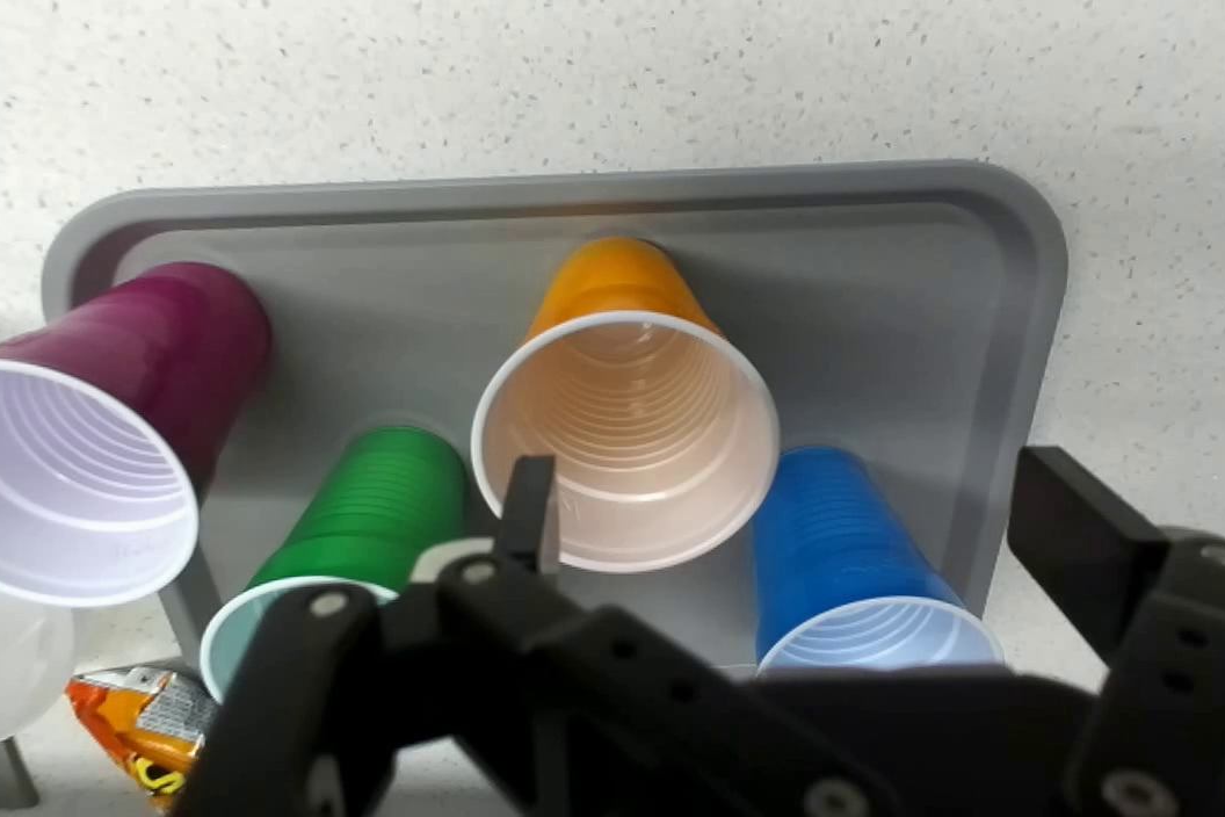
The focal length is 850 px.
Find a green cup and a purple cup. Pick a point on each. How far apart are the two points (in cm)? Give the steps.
Green cup: at (383, 511), depth ≈ 32.3 cm
Purple cup: at (48, 438), depth ≈ 30.3 cm
Gap across the image ≈ 11.8 cm
Depth gap = 32.3 - 30.3 = 2.0 cm
Straight-line distance = √(gap across the image² + depth gap²) = √(11.8² + 2.0²) = 12.0 cm
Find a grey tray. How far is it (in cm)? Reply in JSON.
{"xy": [874, 273], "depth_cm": 35.8}
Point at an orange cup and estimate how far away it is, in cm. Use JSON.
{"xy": [625, 391], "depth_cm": 35.4}
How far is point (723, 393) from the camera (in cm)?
29.0
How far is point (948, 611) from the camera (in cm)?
29.1
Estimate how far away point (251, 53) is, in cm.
30.8
